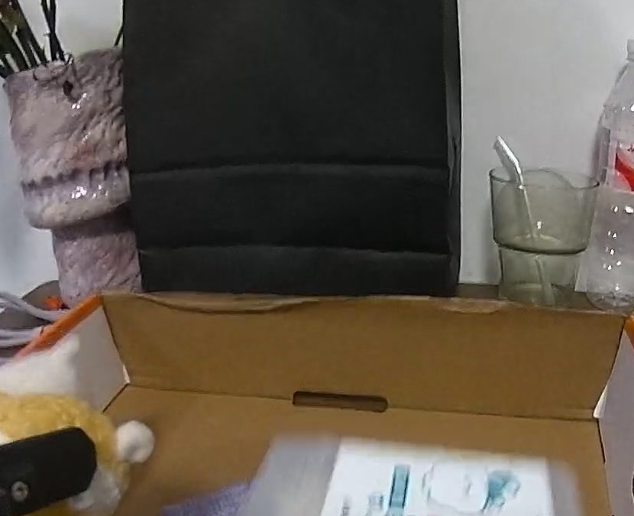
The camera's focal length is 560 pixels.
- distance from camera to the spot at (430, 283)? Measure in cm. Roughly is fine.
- 40 centimetres
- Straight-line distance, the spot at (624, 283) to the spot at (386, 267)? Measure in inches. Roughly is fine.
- 8 inches
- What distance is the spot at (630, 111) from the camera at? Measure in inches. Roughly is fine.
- 15 inches
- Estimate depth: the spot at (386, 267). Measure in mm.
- 409 millimetres
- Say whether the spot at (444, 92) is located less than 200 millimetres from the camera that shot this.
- No
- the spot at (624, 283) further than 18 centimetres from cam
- Yes
